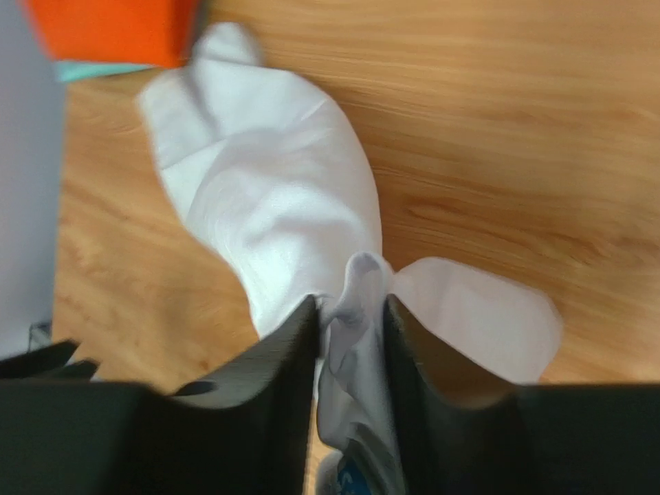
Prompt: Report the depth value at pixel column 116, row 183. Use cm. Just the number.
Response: 59.4

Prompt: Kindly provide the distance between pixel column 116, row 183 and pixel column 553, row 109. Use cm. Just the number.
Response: 52.5

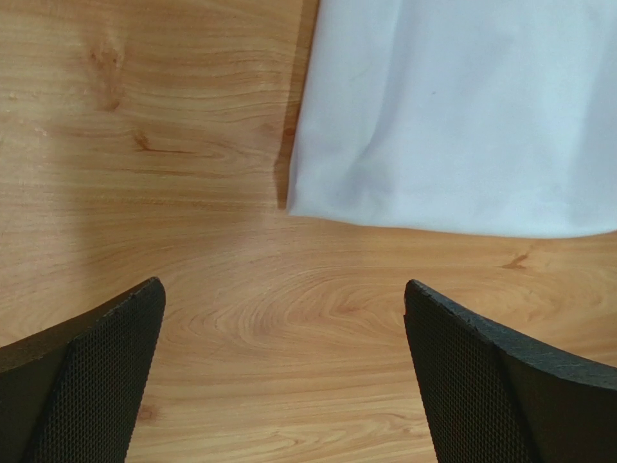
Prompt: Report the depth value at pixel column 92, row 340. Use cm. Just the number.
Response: 9.1

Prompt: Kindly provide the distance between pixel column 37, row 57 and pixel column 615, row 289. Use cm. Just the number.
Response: 43.3

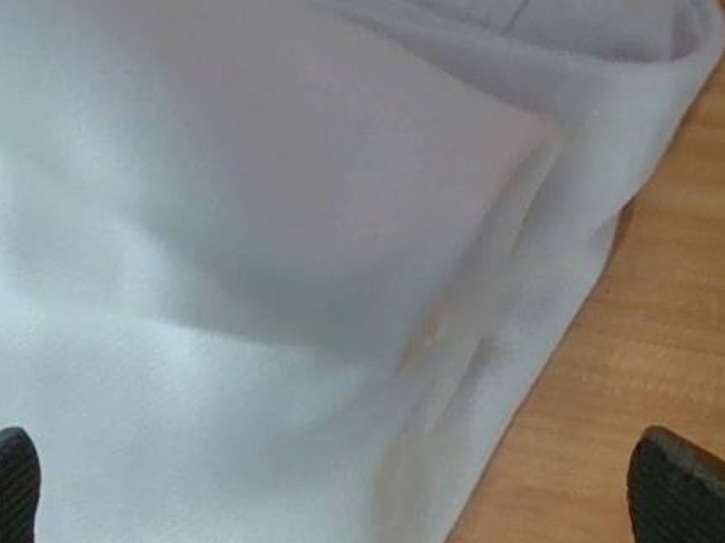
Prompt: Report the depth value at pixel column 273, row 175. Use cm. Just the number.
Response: 13.7

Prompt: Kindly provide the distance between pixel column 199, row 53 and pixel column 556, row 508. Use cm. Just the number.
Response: 11.1

